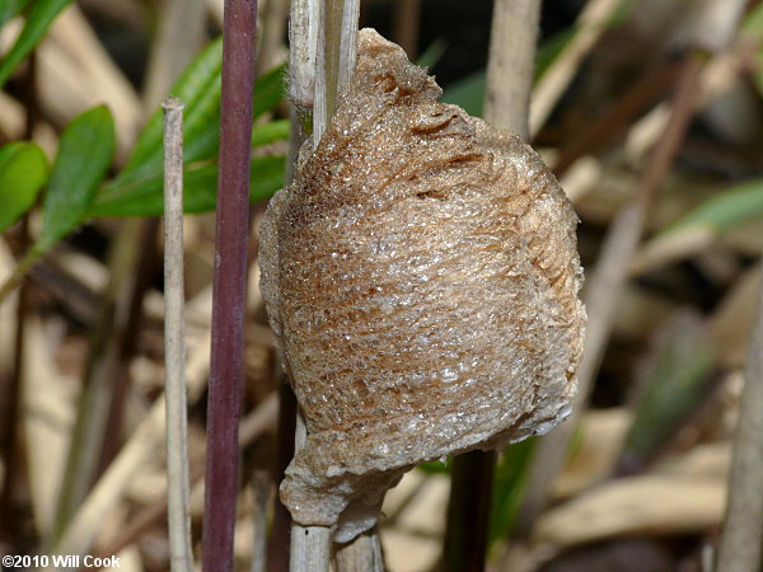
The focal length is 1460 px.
The breadth of the mantis egg case is about 2.0cm.
From the image, the width of the green leaf at <192, 188> is estimated at 0.3cm.
From the viewpoint of this photo, the mantis egg case is 9.2cm away.
In camera coordinates, the green leaf at <192, 188> has a depth of 11.3cm.
